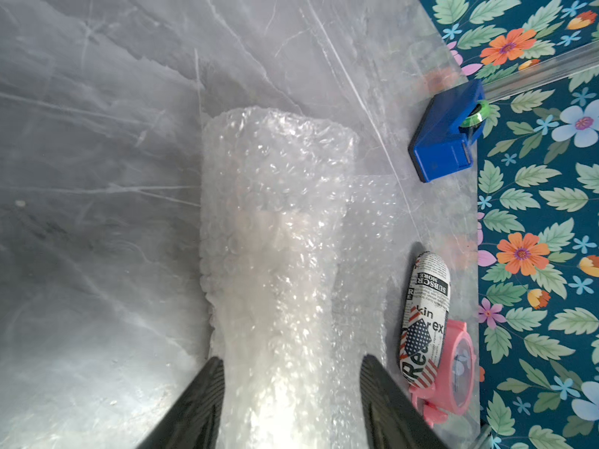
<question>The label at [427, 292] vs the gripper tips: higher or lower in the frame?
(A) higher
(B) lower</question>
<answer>(A) higher</answer>
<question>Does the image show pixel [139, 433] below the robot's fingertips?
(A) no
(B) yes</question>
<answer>(B) yes</answer>
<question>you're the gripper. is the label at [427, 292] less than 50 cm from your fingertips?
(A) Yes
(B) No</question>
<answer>(A) Yes</answer>
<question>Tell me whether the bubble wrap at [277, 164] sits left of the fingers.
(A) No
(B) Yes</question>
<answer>(B) Yes</answer>
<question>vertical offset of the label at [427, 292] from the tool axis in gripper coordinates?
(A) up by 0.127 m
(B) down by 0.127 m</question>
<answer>(B) down by 0.127 m</answer>
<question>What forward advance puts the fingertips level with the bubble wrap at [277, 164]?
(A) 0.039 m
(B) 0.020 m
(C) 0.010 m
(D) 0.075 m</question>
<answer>(D) 0.075 m</answer>
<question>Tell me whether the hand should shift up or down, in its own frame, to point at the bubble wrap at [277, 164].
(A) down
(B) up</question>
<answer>(B) up</answer>
